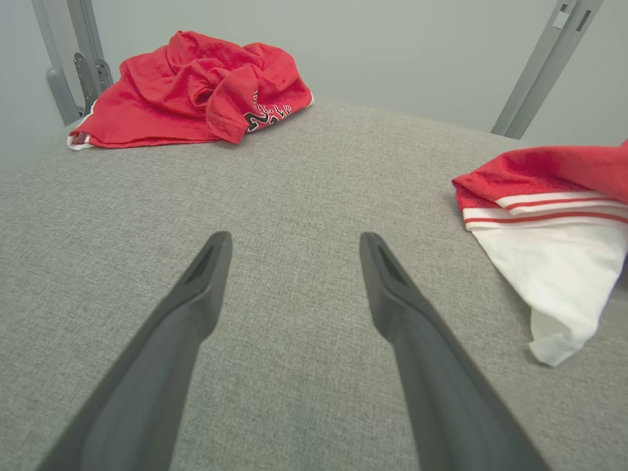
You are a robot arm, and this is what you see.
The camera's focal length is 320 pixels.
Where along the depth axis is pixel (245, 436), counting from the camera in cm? 14.0 centimeters
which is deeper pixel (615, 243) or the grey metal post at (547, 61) The grey metal post at (547, 61)
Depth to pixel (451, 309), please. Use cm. 19.4 centimeters
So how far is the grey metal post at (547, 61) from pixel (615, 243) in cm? 58.4 centimeters
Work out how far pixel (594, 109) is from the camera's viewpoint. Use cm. 65.6 centimeters
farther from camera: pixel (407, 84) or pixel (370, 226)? Pixel (407, 84)
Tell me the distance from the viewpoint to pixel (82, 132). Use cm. 26.0 centimeters
